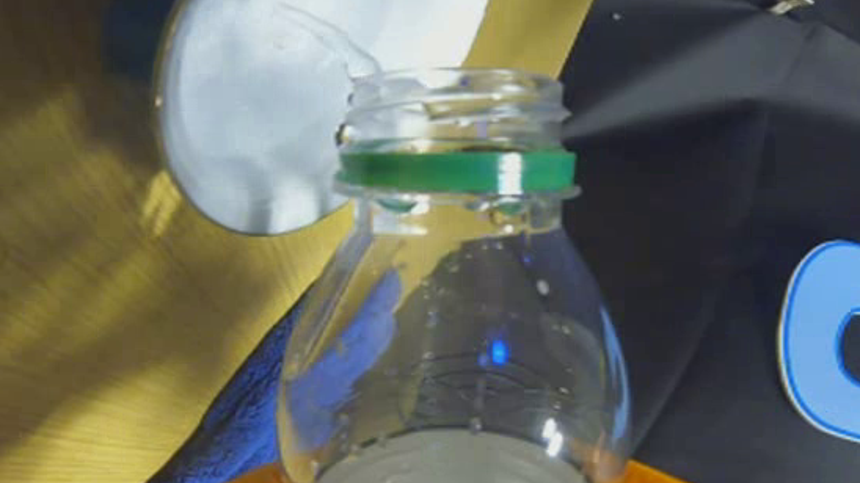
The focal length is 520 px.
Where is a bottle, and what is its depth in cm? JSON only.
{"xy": [452, 419], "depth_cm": 8.1}
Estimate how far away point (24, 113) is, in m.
0.080
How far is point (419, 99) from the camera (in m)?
0.074
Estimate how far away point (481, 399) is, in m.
0.081
